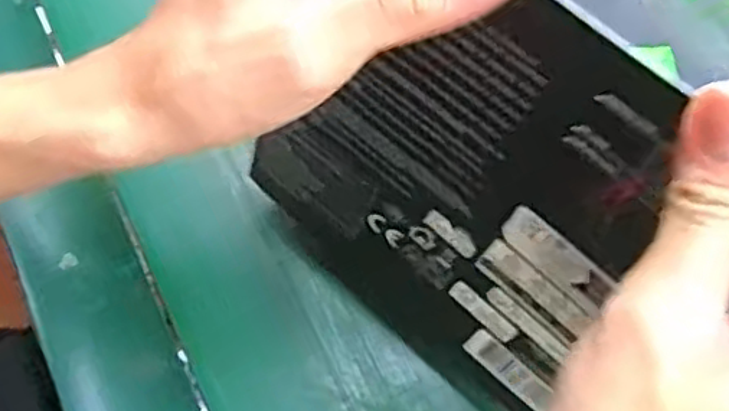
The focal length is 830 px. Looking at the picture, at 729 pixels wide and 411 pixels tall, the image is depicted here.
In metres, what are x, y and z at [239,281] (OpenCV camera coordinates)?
(-0.061, 0.036, 0.406)

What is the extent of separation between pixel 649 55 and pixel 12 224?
0.28m

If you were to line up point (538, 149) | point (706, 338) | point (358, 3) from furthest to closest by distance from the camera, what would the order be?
point (538, 149), point (358, 3), point (706, 338)

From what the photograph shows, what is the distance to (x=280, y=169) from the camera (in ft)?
1.09

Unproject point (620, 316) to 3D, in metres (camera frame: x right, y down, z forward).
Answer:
(0.055, 0.024, 0.184)

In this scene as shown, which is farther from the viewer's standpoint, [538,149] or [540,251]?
[540,251]

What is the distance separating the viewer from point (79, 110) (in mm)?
242

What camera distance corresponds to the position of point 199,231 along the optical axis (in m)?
0.40

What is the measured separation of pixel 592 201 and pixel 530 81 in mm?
39

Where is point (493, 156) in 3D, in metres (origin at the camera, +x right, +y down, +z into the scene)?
(0.038, -0.015, 0.246)

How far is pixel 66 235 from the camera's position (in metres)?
0.36

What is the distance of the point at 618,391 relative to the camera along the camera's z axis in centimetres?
18.2

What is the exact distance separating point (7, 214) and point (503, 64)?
24.1cm

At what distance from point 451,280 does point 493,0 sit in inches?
5.20

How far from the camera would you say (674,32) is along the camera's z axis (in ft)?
0.62

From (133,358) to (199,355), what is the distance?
0.215 feet

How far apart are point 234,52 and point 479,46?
0.212 ft

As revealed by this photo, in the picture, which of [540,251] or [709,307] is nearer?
[709,307]

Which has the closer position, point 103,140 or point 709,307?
point 709,307

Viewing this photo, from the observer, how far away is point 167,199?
38.8 centimetres

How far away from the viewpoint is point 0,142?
0.25 m

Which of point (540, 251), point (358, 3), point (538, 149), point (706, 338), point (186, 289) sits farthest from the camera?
point (186, 289)

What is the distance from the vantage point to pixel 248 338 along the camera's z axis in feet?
1.36
